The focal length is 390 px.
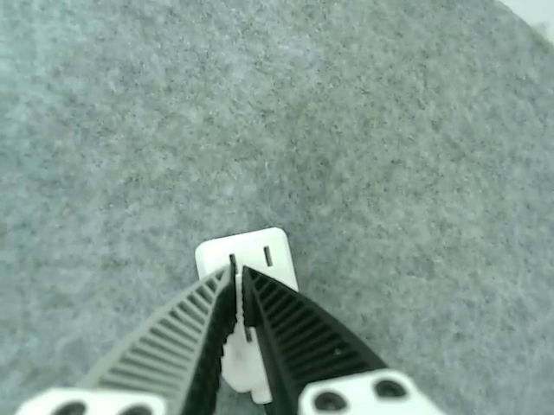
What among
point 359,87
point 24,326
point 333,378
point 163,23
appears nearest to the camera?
point 333,378

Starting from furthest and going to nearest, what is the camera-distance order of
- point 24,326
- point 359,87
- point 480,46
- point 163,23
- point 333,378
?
1. point 480,46
2. point 359,87
3. point 163,23
4. point 24,326
5. point 333,378

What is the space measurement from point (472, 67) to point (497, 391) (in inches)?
6.57

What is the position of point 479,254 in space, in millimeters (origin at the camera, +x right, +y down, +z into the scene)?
(100, 23, 192)

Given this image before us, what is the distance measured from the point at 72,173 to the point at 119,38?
0.183 feet

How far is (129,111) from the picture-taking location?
0.478 ft

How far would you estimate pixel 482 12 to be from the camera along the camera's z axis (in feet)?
0.756

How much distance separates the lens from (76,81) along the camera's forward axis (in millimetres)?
141

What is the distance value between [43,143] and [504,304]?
0.211 m

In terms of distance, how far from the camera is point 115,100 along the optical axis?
0.475ft

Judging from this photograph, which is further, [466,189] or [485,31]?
[485,31]

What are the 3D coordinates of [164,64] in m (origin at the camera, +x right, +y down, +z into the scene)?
(-0.044, -0.057, 0.154)

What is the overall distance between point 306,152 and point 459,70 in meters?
0.110

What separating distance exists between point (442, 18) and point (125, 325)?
22.1cm

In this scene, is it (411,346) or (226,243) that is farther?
(411,346)

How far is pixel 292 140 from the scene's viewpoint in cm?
16.9

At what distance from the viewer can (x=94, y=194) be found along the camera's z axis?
0.447 ft

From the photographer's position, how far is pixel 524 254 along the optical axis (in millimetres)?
203

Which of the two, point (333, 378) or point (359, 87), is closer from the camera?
point (333, 378)

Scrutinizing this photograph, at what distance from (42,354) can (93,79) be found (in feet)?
0.313

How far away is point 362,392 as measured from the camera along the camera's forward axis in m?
0.073

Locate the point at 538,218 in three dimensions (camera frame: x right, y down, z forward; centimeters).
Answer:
(14.3, 0.5, 21.2)

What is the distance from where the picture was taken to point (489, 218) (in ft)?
0.655
